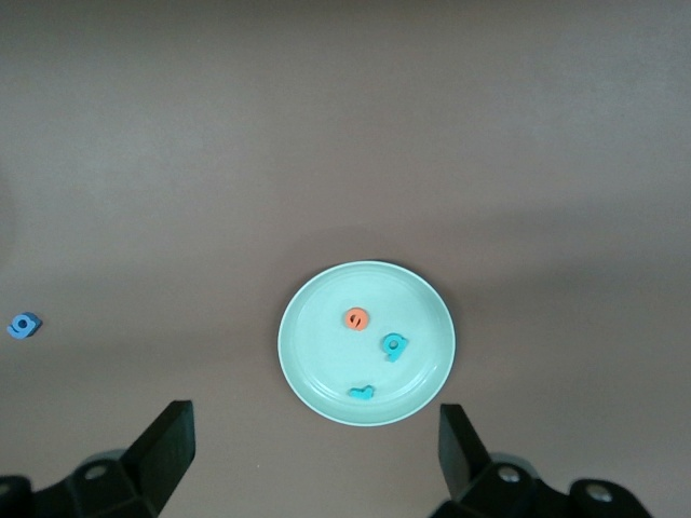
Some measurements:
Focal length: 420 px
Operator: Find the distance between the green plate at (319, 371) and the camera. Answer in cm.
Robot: 49.6 cm
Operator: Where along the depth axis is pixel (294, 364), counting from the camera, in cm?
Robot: 48.6 cm
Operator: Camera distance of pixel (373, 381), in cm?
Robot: 49.9 cm
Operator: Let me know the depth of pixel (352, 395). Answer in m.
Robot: 0.499 m
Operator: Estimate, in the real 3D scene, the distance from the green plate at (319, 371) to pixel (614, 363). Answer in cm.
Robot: 35.2 cm
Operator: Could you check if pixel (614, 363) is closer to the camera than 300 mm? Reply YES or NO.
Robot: NO
